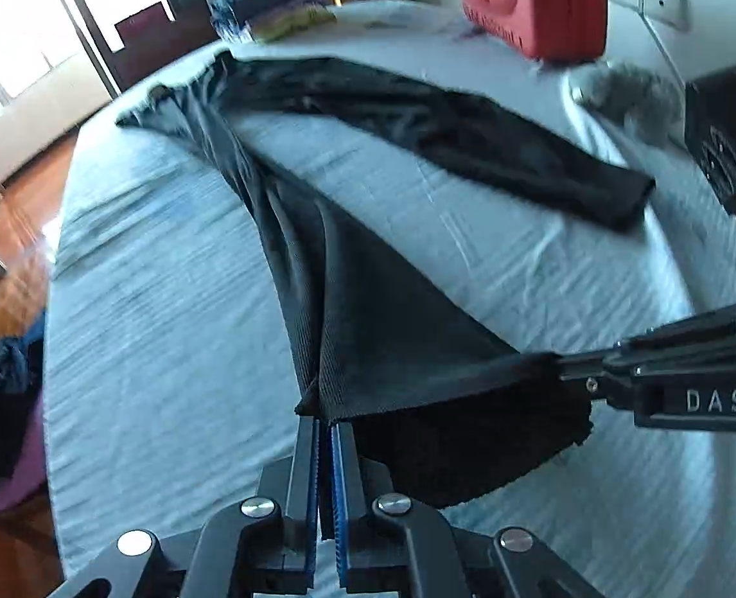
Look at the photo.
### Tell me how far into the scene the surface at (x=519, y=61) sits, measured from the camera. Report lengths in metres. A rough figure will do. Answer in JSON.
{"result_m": 0.51}

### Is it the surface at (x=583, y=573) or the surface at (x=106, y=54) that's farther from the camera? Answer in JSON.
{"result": "surface at (x=106, y=54)"}

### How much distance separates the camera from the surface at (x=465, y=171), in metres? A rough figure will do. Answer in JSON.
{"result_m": 0.34}

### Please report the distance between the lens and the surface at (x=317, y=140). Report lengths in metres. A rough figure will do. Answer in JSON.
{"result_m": 0.42}

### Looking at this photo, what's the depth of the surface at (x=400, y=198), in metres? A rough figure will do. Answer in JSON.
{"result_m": 0.33}

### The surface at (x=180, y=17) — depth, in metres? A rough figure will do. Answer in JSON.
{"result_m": 1.46}

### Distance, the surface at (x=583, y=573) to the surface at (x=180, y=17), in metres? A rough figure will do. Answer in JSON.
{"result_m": 2.30}

